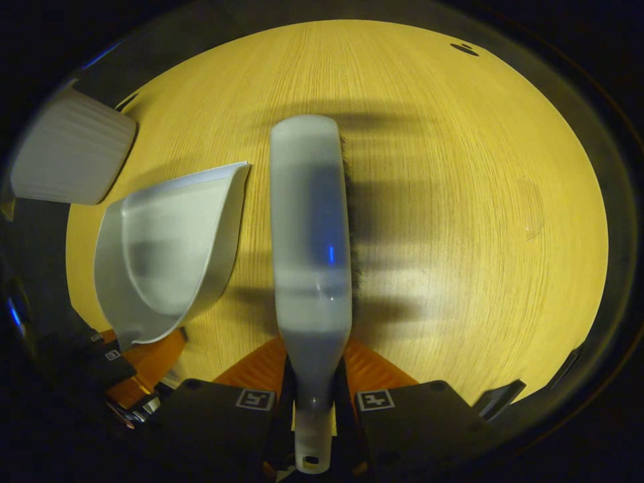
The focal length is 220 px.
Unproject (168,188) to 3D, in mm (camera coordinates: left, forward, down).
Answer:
(151, 166, -62)

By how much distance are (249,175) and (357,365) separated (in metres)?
0.163

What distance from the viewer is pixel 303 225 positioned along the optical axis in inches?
3.82

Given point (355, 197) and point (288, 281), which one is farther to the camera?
point (355, 197)

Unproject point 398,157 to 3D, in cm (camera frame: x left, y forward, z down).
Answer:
(-5.5, 13.5, -6.8)

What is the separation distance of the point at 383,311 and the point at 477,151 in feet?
0.529

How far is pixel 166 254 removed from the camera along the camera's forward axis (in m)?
0.163

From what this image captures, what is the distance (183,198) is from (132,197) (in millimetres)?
100

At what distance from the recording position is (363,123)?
14.0 centimetres

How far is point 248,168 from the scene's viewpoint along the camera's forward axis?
0.150 metres

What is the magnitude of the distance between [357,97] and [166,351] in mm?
303

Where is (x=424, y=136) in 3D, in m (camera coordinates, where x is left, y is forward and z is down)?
(-0.080, 0.132, -0.092)

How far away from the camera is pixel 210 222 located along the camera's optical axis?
155 mm

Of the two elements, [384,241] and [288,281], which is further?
[384,241]

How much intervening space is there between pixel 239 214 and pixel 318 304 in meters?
0.097

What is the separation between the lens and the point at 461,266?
12.7 cm

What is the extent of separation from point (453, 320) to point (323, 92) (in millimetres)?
235

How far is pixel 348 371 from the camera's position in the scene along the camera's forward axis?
89 mm

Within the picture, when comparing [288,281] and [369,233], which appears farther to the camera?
[369,233]

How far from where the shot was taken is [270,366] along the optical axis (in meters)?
0.091

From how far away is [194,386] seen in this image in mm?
56
